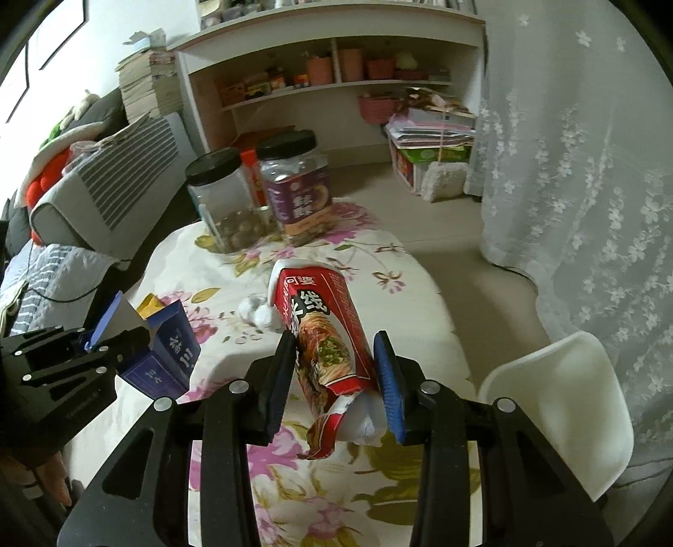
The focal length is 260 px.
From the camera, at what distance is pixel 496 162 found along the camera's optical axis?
24.36 inches

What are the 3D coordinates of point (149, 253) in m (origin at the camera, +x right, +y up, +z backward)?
(-0.589, 0.066, -0.662)

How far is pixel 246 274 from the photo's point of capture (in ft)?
1.237

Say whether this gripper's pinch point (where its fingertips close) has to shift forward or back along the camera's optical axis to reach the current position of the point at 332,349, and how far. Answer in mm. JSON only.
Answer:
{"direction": "back", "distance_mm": 26}

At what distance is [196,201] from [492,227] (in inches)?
26.95

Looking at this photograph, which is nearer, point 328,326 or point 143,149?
point 328,326

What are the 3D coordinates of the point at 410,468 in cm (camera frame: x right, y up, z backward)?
(6.7, -17.6, -18.1)

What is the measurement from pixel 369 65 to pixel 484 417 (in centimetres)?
114.4

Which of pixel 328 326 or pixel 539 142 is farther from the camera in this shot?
pixel 539 142

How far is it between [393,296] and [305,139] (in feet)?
0.810

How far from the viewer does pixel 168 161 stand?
76.2 centimetres

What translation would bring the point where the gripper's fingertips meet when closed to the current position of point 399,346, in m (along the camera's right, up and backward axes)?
(0.069, -0.042, -0.145)

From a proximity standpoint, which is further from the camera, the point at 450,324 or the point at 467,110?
the point at 467,110

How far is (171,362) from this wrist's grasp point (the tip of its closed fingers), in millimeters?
158

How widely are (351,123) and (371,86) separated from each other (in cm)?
21.5

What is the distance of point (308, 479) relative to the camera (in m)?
0.185

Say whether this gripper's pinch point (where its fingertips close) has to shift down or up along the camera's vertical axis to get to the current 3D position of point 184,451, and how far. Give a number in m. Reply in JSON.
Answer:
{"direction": "down", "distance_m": 0.018}

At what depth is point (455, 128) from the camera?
29.69 inches

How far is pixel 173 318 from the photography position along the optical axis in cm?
17.7

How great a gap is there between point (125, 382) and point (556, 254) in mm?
876

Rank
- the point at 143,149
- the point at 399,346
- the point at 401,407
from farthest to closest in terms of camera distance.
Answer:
1. the point at 143,149
2. the point at 399,346
3. the point at 401,407

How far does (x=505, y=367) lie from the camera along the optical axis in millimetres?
227

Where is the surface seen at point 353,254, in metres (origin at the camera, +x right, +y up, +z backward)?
(0.025, 0.031, -0.383)

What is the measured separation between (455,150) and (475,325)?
0.624 m

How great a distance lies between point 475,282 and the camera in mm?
635

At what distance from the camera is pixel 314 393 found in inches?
4.05

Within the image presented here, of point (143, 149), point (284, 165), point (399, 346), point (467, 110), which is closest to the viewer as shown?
point (399, 346)
